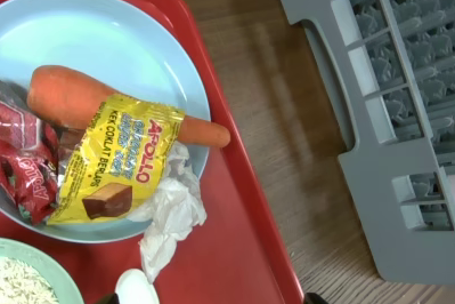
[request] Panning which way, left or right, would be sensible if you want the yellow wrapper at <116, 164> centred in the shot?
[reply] left
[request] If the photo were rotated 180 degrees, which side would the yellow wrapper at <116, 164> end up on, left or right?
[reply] right
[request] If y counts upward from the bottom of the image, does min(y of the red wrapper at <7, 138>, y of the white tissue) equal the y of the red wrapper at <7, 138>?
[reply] no
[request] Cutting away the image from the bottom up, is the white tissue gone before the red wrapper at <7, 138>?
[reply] yes
